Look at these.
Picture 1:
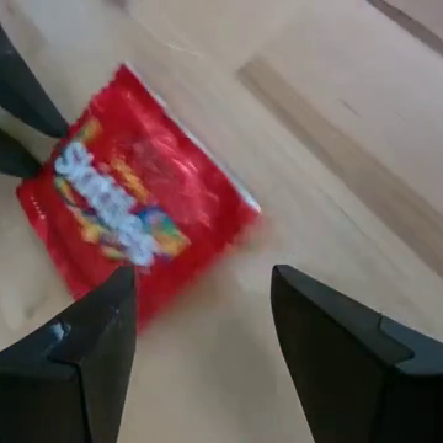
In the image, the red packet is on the left.
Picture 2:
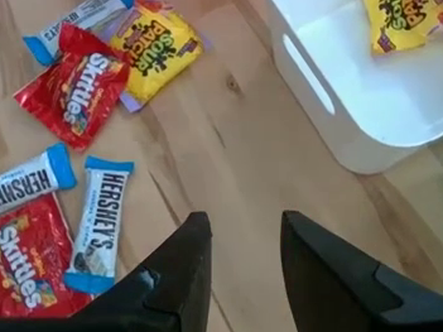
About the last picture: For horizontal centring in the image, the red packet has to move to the right.
